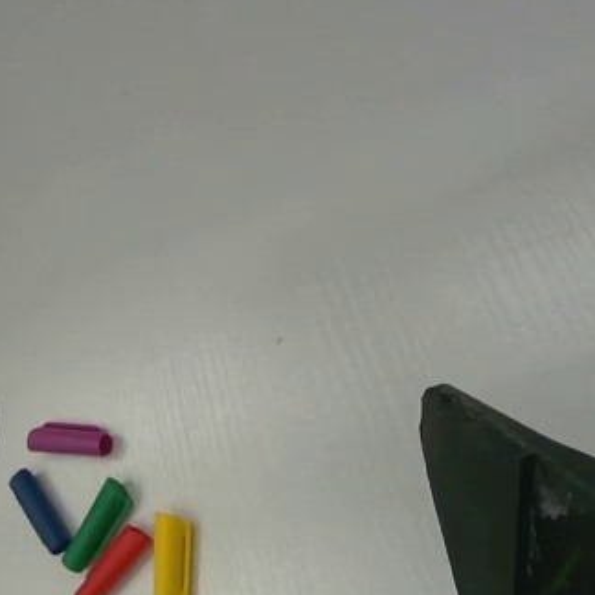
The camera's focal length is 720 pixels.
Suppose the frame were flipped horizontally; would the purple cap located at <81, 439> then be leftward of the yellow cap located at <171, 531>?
no

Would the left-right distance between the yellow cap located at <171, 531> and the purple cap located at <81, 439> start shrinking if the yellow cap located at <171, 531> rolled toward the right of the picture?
no

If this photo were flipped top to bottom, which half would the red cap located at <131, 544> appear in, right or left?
left

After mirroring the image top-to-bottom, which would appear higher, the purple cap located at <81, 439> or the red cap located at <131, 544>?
the red cap

